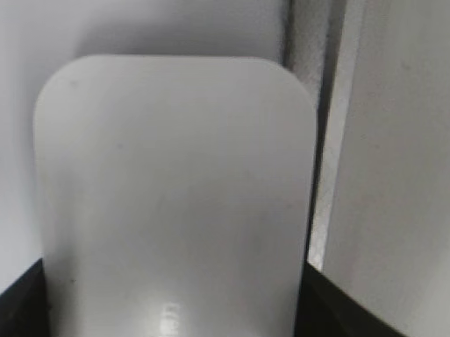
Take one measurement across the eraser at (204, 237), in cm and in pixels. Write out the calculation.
True size ≈ 6.0 cm
Endpoints: (44, 237), (305, 237)
Size in the image = 305 - 44 = 261 px
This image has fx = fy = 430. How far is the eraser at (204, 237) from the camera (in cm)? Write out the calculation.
Depth = focal length × true size / size in the image = 430 × 6.0 / 261 = 9.9 cm
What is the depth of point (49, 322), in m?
0.104
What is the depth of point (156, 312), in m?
0.103
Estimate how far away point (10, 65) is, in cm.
12.7
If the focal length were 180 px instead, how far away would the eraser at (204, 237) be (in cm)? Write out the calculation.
Depth = focal length × true size / size in the image = 180 × 6.0 / 261 = 4.1 cm
